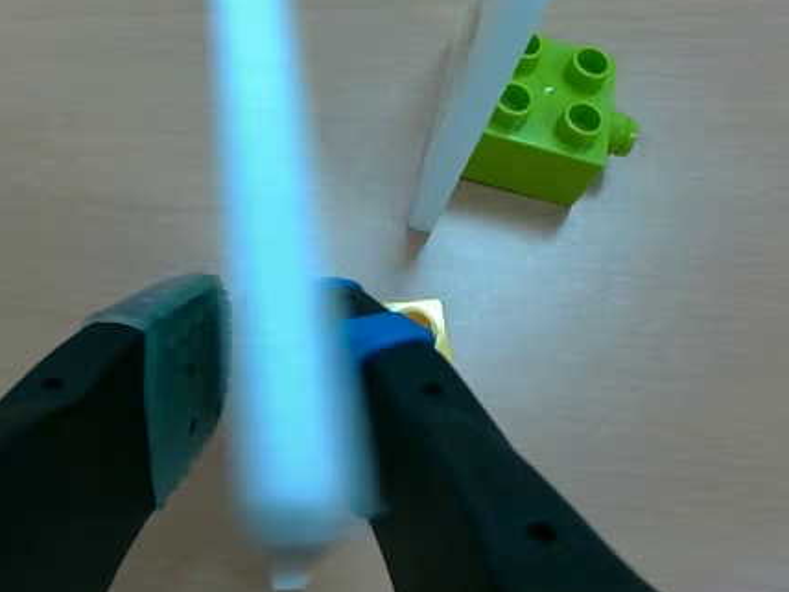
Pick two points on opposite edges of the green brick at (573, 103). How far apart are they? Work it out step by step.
True span ≈ 3.8 cm
Opposite edges: (527, 196), (601, 51)
Span in pixels = √((601 − 527)² + (196 − 51)²) = 163 px
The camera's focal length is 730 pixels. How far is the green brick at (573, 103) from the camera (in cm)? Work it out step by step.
Distance = focal length × true span / span in pixels = 730 × 3.8 / 163 = 17.0 cm
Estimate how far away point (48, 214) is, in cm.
17.2
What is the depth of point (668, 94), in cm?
20.2
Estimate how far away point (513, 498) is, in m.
0.068
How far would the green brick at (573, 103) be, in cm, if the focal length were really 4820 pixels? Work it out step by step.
Distance = focal length × true span / span in pixels = 4820 × 3.8 / 163 = 112.4 cm
